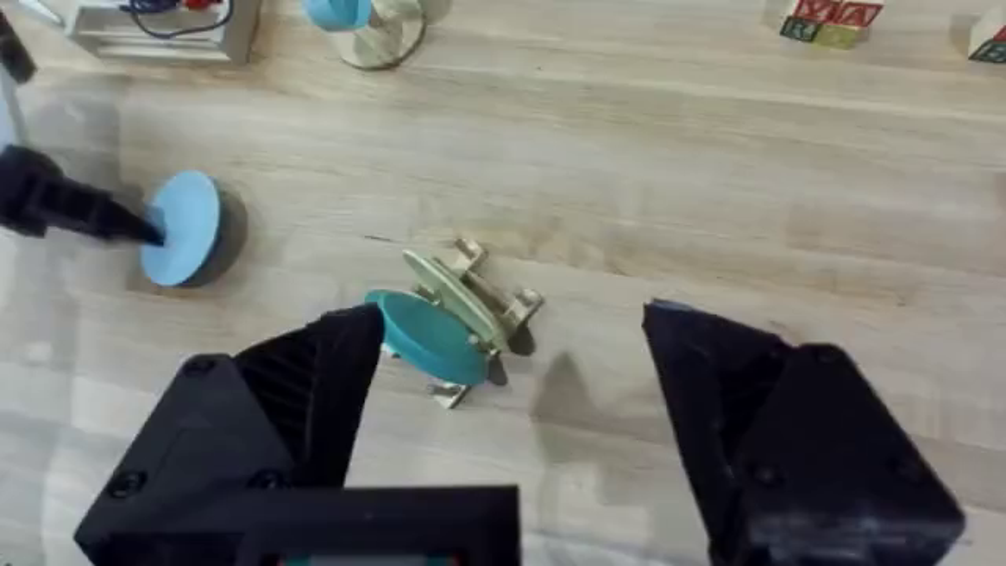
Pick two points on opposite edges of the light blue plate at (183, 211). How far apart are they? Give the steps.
True size ≈ 11.6 cm
Edge pixels: (174, 285), (189, 171)
Size in the image = √((189 - 174)² + (285 - 171)²) = 115 px
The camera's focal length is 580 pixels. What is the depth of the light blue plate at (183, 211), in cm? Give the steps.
Distance from the camera = focal length × true size / size in the image = 580 × 11.6 / 115 = 58.5 cm
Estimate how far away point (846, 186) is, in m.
0.498
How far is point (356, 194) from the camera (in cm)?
56.2
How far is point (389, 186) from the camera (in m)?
0.558
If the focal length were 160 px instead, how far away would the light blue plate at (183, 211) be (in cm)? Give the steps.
Distance from the camera = focal length × true size / size in the image = 160 × 11.6 / 115 = 16.1 cm
